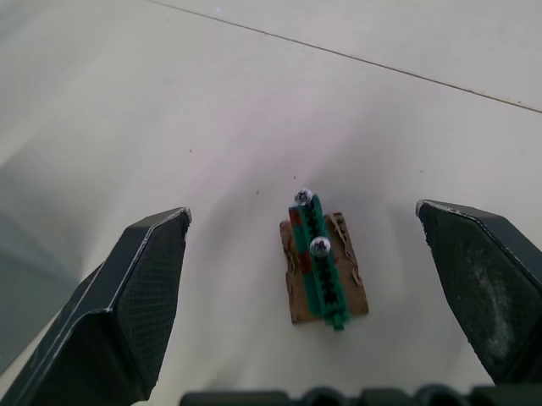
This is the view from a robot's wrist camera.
Input: Answer this for the image: the spot at pixel (x=511, y=333) closer to the camera than the spot at pixel (x=364, y=124)? Yes or no?
Output: yes
Input: How much farther from the viewer is the spot at pixel (x=200, y=24) than the spot at pixel (x=480, y=313)?
Output: approximately 16.0 cm
Input: I'm trying to tell which is farther from the camera, the spot at pixel (x=280, y=319) or the spot at pixel (x=522, y=307).
Output: the spot at pixel (x=280, y=319)
Input: How far is the spot at pixel (x=162, y=357) from me, looking through this camera?
Output: approximately 7.7 cm
